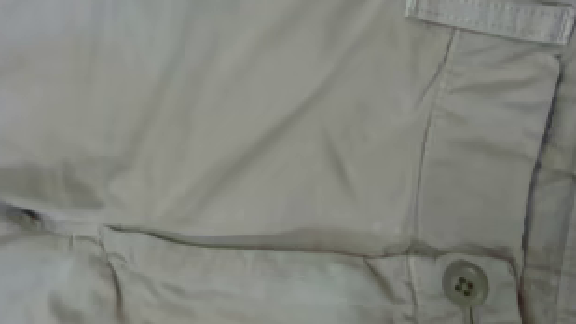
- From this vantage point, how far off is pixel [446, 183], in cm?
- 23.1 centimeters
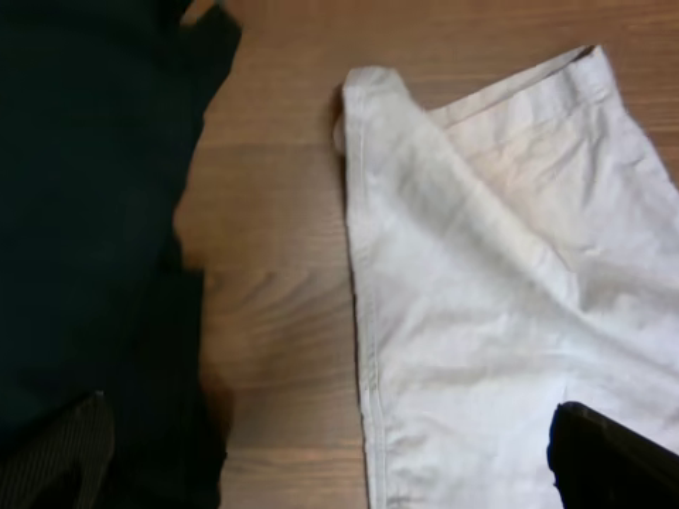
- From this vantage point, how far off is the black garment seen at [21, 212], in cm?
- 28.6 centimeters
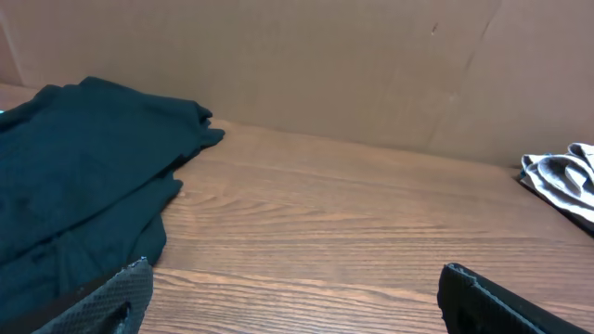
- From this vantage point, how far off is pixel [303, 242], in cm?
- 35.3 centimeters
